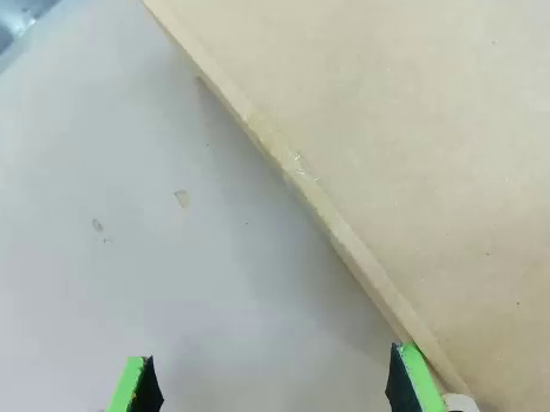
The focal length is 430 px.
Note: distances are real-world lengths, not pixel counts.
What distance is there between point (412, 30) and point (508, 319)? A rough figure will do. Spell it out. Answer: Nine centimetres
What's the distance to the cardboard wall at (427, 154) from the camera position? A rough figure will do. Spell it out. Answer: Twelve centimetres
Length of the straight line joining point (253, 128) and the cardboard wall at (427, 154)? A rough figure will do. Spell it out. Answer: Six centimetres
Which one's nearer, point (30, 361) or point (253, 128)? Answer: Point (253, 128)
Point (277, 410) — depth? A rough figure will do. Spell it out. Answer: Twenty-two centimetres
